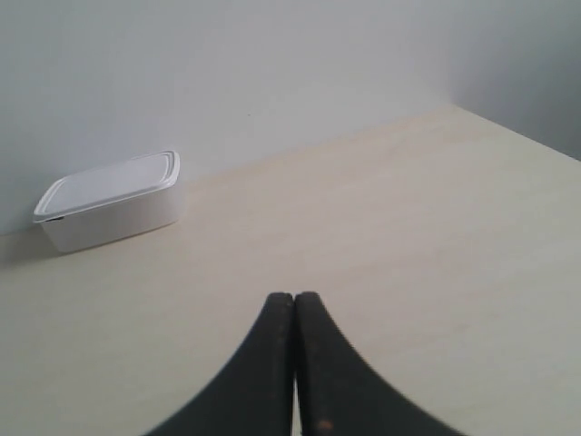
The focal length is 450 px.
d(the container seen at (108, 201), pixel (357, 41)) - 16.0 inches.
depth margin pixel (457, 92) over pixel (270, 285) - 11.2 inches.
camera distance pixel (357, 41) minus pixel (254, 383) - 22.5 inches.
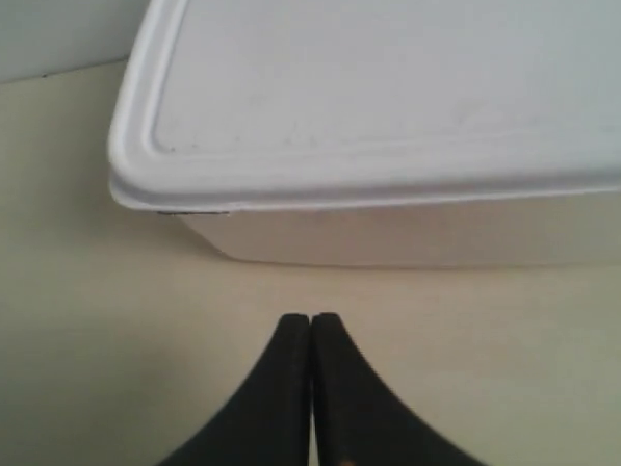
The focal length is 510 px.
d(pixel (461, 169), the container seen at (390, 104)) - 1.1 inches.
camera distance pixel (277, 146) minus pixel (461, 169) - 0.8 inches.
